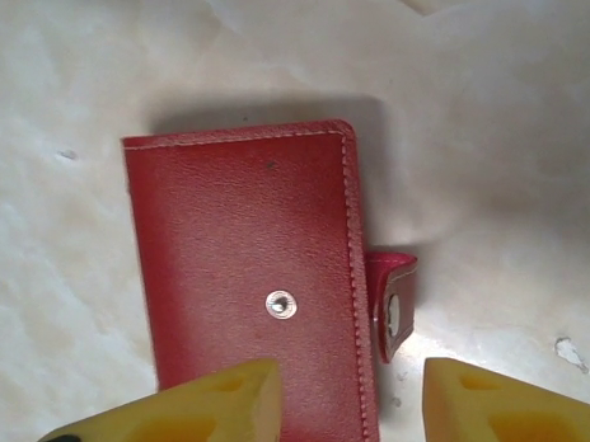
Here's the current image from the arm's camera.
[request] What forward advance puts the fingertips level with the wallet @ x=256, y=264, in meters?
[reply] 0.054m
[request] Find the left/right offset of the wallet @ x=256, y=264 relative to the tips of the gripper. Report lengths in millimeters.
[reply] 27mm left
